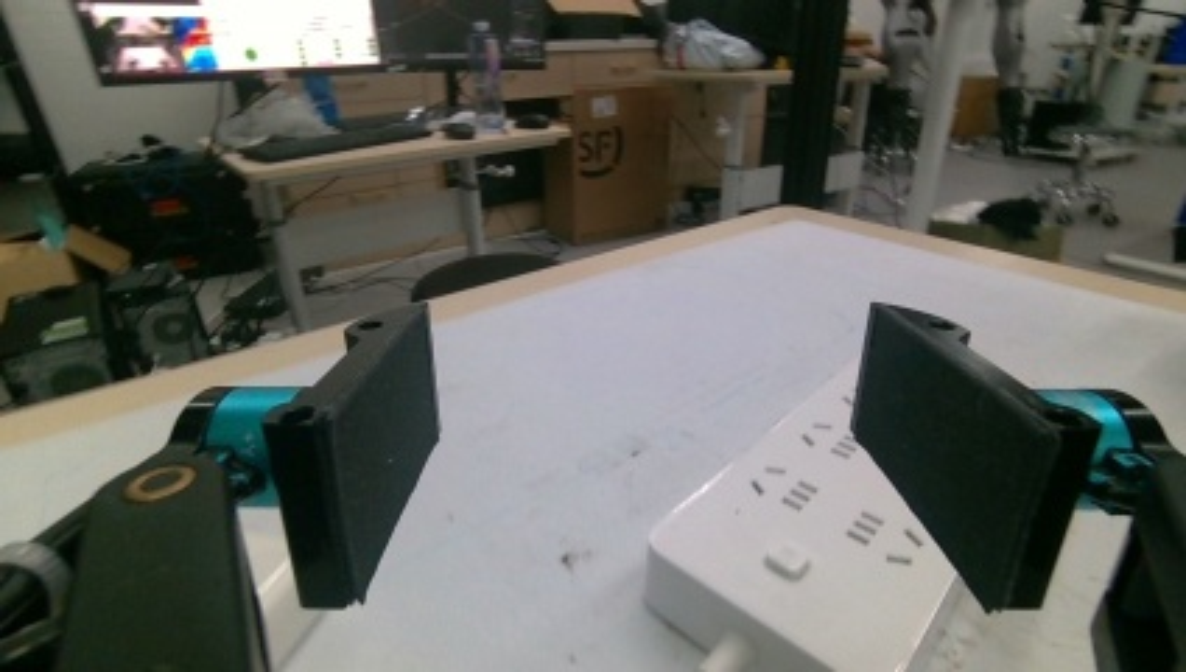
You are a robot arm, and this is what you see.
Input: Please work out how wide the cardboard box at pixel 608,166 is.
Output: 56 cm
Input: Estimate the camera's range to the power strip at pixel 801,575.
Output: 20 cm
Input: Depth to the cardboard box at pixel 608,166, please.
Output: 273 cm
